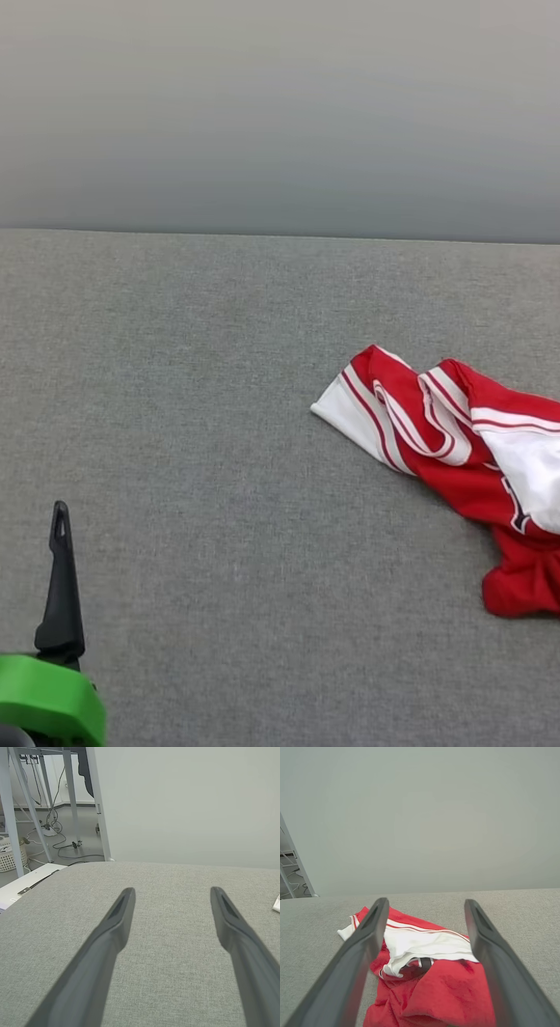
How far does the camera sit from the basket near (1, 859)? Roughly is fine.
Roughly 126 cm.

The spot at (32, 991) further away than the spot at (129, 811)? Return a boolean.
False

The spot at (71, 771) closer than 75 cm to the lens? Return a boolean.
False

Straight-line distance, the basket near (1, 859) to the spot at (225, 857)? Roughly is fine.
Roughly 131 cm.

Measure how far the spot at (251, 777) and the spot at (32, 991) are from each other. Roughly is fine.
Roughly 68 cm.

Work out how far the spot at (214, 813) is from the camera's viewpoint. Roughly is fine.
Roughly 58 cm.

